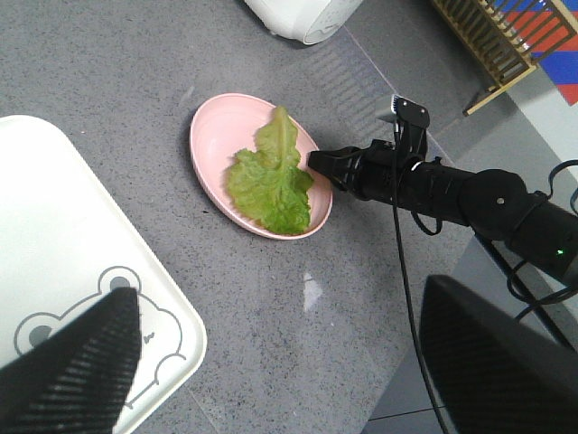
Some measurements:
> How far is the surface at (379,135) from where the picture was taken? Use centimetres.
76.8 centimetres
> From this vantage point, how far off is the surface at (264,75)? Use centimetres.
66.0 centimetres
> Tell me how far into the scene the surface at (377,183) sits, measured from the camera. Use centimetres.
51.8 centimetres
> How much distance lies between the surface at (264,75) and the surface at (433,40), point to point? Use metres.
0.681 metres
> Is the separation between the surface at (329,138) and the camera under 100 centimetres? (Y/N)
Y
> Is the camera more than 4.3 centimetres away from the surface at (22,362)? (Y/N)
Y
